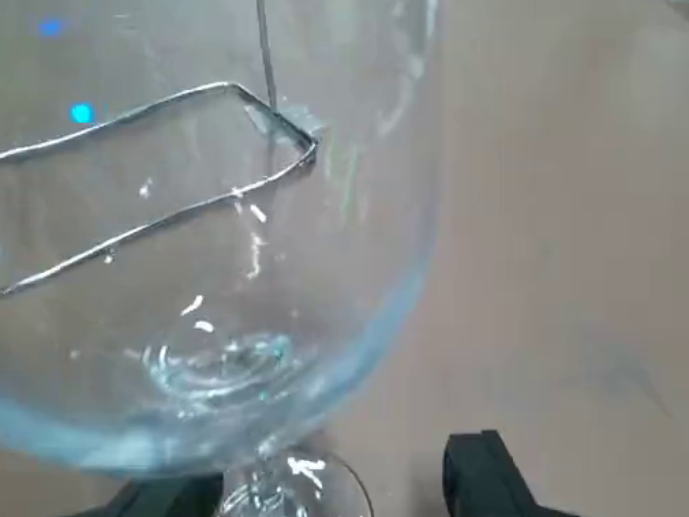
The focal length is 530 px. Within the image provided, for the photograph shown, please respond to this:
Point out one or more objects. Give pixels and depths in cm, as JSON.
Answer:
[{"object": "goblet", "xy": [203, 221], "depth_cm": 28.5}]

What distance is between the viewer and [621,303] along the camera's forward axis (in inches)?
9.74

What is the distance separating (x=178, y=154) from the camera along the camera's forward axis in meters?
0.329

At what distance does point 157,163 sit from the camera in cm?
32.3

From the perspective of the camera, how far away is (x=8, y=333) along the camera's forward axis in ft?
0.772

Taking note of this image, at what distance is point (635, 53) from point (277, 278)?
0.403 metres

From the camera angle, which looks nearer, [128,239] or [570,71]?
[128,239]

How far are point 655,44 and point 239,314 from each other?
46.4 cm

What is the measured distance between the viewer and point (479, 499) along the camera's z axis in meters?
0.105

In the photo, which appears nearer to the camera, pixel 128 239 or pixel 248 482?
pixel 248 482

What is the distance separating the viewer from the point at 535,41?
0.482 m

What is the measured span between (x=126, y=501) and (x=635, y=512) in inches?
6.57

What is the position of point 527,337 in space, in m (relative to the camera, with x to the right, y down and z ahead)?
(0.083, 0.036, 0.234)

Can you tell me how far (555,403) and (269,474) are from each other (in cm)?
11.7

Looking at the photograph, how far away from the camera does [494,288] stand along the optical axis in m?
0.256

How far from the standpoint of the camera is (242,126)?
352mm

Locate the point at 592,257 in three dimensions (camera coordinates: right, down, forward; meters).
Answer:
(0.131, -0.001, 0.272)

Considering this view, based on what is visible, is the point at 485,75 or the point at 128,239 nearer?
the point at 128,239
